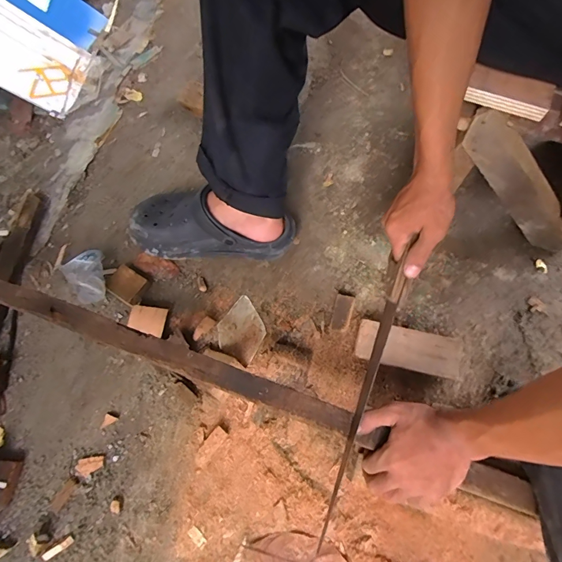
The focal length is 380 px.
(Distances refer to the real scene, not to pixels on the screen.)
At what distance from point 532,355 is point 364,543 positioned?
1.221 feet

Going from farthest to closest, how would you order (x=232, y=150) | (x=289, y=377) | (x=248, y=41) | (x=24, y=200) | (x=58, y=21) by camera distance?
(x=58, y=21) > (x=24, y=200) > (x=289, y=377) > (x=232, y=150) > (x=248, y=41)

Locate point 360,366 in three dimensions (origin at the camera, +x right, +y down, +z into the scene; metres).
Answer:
(0.124, 0.133, 0.594)

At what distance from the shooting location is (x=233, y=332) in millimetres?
614

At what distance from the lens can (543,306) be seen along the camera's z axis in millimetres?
608

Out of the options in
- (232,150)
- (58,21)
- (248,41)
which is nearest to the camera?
(248,41)

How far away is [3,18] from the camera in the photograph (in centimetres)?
75.8

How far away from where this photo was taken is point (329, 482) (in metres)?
0.53

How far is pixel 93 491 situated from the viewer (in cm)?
54.4

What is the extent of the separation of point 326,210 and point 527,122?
0.32 m

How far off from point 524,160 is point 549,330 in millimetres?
273

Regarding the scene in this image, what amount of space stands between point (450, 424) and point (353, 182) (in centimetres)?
46.2

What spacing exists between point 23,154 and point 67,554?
70.7cm

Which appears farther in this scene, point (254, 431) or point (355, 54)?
point (355, 54)

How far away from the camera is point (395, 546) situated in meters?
0.50

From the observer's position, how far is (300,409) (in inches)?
18.34

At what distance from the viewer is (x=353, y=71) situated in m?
0.82

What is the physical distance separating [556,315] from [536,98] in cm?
35.1

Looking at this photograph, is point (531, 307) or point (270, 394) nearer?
point (270, 394)

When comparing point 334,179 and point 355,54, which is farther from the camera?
point 355,54

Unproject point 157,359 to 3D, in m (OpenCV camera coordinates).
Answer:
(-0.159, 0.101, 0.490)

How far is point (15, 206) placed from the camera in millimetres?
714

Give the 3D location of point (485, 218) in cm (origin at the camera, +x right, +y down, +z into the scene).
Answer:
(36.2, -11.1, 67.1)
